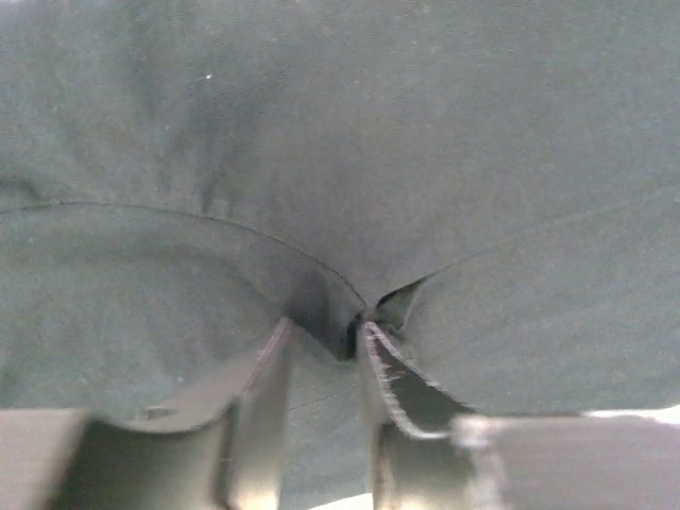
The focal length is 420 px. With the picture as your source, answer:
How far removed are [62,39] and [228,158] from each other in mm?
55

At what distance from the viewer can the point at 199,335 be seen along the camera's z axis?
0.159m

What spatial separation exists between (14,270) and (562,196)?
0.202 m

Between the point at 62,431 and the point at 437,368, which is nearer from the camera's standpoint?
the point at 62,431

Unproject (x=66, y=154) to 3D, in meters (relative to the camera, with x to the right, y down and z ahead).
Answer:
(-0.089, -0.033, 0.130)

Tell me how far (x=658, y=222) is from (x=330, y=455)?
176mm

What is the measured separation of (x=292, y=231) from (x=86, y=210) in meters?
0.068

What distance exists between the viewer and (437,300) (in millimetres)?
168

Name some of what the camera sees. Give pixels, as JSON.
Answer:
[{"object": "black cloth", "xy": [351, 329]}]

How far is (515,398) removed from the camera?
0.654ft

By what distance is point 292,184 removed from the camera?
0.460ft

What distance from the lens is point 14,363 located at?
0.553 feet

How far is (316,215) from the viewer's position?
5.73 inches

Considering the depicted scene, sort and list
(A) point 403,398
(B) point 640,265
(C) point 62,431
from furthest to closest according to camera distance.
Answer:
(B) point 640,265
(A) point 403,398
(C) point 62,431

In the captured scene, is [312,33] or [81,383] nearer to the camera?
[312,33]

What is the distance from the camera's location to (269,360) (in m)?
0.101

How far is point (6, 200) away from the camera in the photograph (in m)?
0.135

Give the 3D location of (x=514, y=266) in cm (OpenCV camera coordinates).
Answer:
(6.7, 0.3, 16.4)
